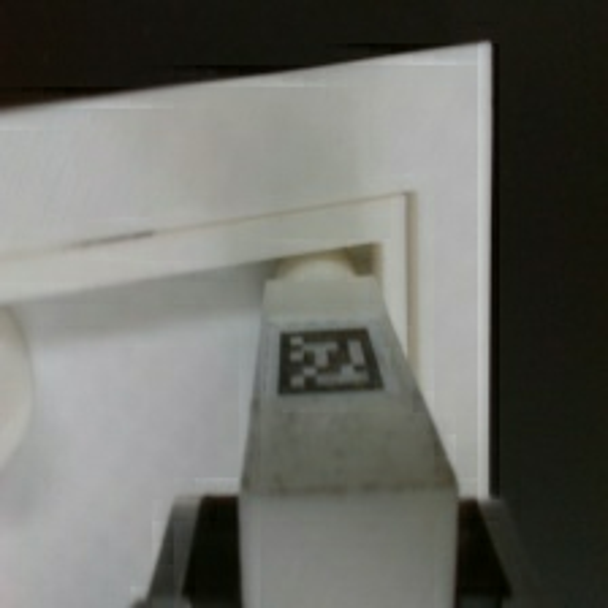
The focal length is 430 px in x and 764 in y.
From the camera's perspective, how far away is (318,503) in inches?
2.38

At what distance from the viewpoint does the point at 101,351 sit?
0.476 feet

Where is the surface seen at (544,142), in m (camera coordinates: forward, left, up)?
(0.144, -0.079, 0.030)

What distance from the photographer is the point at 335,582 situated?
2.46 inches

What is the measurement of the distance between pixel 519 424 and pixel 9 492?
0.184 metres

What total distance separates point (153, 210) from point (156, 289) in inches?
1.28

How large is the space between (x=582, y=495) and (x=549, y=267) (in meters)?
0.055

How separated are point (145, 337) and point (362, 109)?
8.4cm

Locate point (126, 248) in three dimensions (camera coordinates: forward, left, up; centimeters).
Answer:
(11.5, 4.9, 0.8)

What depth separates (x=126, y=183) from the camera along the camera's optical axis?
4.44 inches

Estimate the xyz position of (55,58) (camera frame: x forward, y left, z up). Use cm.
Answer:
(13.4, 7.9, 4.2)

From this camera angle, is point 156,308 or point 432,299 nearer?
point 432,299

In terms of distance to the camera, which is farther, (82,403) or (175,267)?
(82,403)

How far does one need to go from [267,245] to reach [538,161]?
9.5 centimetres

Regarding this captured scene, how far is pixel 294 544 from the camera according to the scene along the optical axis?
0.061m

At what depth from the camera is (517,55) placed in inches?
5.49

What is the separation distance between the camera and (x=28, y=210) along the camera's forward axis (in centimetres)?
11.3

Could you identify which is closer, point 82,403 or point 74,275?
point 74,275

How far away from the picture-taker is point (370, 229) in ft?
0.385

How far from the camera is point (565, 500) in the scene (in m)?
0.165
